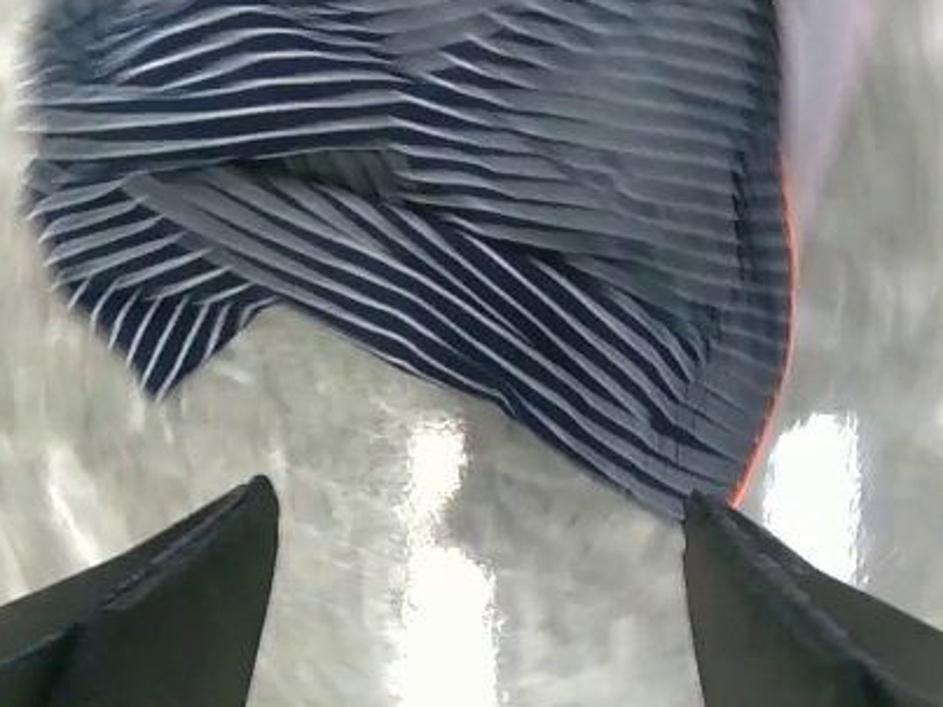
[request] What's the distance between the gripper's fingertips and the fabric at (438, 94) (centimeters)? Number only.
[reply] 15
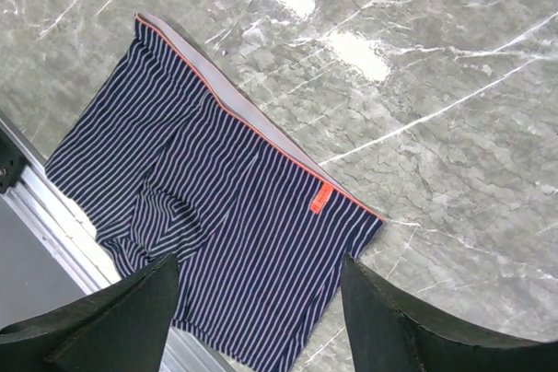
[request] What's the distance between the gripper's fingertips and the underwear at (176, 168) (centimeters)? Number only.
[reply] 27
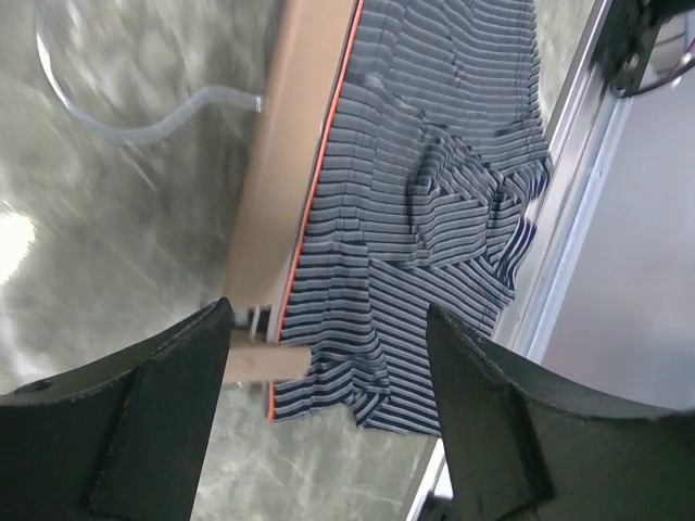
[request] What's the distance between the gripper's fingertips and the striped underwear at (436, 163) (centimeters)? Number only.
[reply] 18
